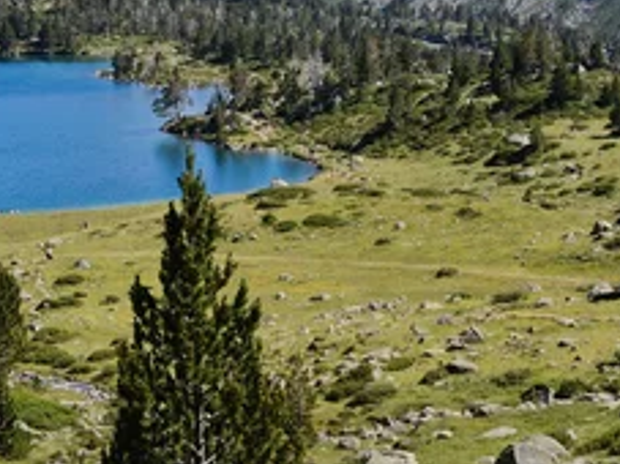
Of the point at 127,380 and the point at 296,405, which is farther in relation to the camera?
the point at 296,405

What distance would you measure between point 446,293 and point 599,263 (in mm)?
12554

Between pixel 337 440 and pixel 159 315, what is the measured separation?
77.8ft

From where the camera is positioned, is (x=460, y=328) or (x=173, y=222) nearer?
(x=173, y=222)

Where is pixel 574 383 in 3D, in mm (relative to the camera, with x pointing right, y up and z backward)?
(10779, -6125, -44705)

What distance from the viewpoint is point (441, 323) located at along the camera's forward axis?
62497 mm

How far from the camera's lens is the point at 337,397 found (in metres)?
50.0

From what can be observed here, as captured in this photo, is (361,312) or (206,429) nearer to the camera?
(206,429)

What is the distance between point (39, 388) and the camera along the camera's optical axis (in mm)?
58335

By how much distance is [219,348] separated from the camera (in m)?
20.8

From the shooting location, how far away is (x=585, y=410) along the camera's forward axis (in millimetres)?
41377

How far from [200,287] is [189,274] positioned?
1.08 feet

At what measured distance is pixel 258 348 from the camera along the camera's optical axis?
21.6 metres

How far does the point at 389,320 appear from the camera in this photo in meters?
66.1

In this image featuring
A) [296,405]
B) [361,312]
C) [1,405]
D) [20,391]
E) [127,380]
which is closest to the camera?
[127,380]

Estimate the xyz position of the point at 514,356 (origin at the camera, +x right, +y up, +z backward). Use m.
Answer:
(9.70, -5.83, -51.97)

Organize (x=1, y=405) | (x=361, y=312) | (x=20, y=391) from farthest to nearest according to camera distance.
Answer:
1. (x=361, y=312)
2. (x=20, y=391)
3. (x=1, y=405)

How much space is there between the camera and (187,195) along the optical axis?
20258 millimetres

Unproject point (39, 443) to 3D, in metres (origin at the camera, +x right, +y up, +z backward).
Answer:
(-11.22, -8.75, -46.84)

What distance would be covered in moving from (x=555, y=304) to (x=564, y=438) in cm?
2697

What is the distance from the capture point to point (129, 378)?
2023 centimetres

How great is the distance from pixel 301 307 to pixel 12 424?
3059 cm

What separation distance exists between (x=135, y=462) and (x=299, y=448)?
10.2ft
